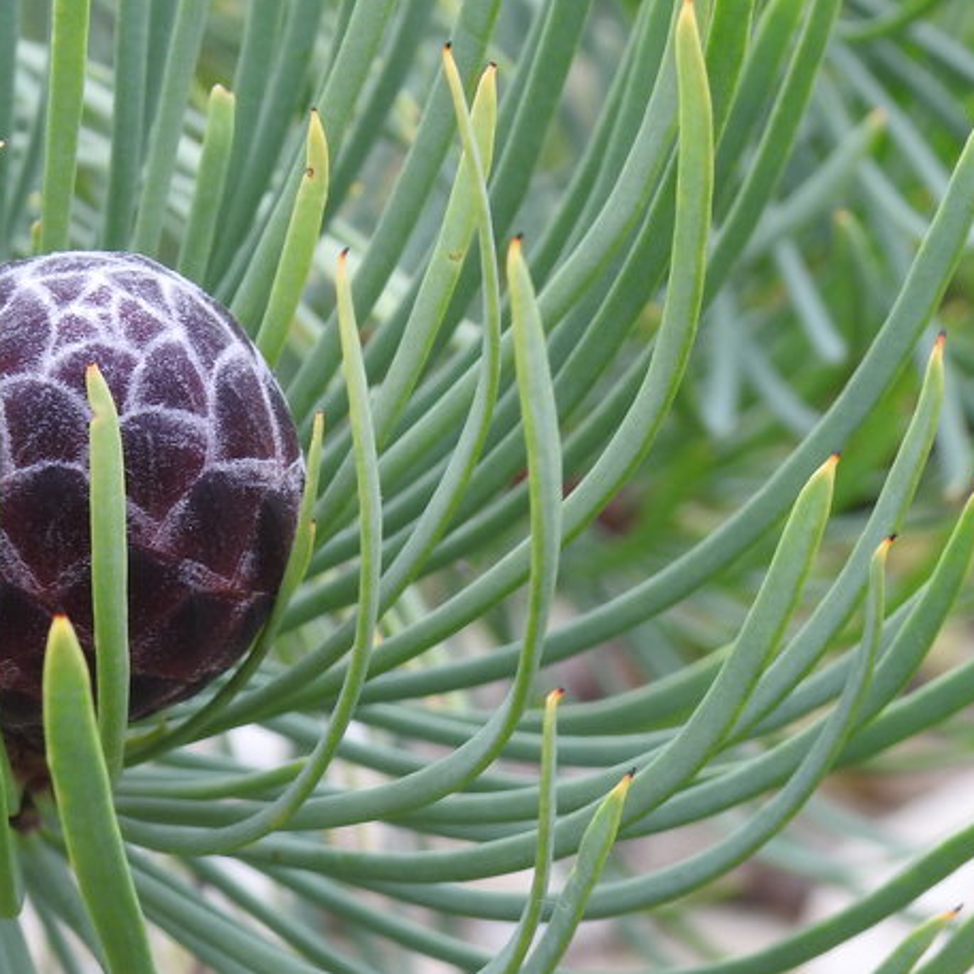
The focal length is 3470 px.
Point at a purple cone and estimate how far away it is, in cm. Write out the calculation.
Position in the image: (169, 476)
Edges: (120, 254), (133, 712)
Size in pixels = sqrt((133 - 120)**2 + (712 - 254)**2) = 458 px
Actual size ~ 3.0 cm
Distance = focal length * actual size / size in pixels = 3470 * 3.0 / 458 = 22.7 cm
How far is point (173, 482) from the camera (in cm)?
22.5
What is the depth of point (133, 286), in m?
0.226
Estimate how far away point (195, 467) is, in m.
0.225
